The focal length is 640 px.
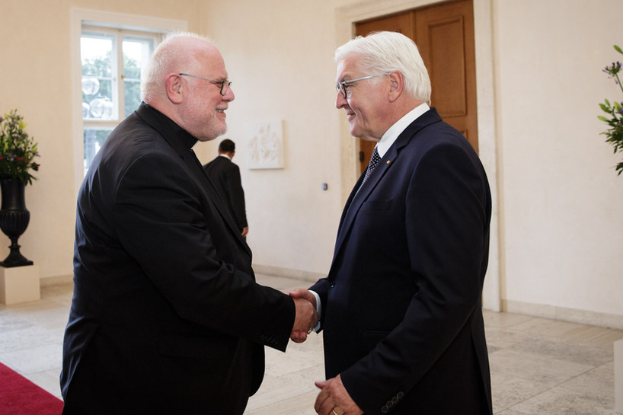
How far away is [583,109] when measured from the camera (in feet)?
19.7

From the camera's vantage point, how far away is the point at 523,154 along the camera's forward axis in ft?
21.3

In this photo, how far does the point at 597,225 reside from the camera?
19.6 feet

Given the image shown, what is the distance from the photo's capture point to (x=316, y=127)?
8.78 meters

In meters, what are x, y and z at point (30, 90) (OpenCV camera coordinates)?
(-3.92, -1.64, 8.92)

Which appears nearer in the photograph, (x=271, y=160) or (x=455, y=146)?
(x=455, y=146)

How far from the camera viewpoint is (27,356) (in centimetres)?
547

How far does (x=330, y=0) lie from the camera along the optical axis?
8.48 m

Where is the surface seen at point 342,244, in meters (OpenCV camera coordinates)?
(0.09, 0.11, 1.95)

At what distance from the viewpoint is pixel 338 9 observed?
8353mm

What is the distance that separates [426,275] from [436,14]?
20.3 feet

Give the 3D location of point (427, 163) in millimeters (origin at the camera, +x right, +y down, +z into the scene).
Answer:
(307, -117, 1712)

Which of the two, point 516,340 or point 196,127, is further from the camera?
point 516,340

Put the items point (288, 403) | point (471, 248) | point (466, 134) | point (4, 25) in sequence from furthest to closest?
point (4, 25), point (466, 134), point (288, 403), point (471, 248)

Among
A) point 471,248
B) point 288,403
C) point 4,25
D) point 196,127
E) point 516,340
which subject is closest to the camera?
point 471,248

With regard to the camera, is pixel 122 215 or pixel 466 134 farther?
pixel 466 134

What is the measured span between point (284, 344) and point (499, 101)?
532cm

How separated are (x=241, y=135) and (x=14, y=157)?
336 cm

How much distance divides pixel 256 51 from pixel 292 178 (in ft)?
6.79

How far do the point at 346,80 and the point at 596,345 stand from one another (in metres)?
4.36

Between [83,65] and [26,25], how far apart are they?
1.10 metres

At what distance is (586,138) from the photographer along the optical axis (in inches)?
237

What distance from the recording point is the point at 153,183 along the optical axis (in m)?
1.76
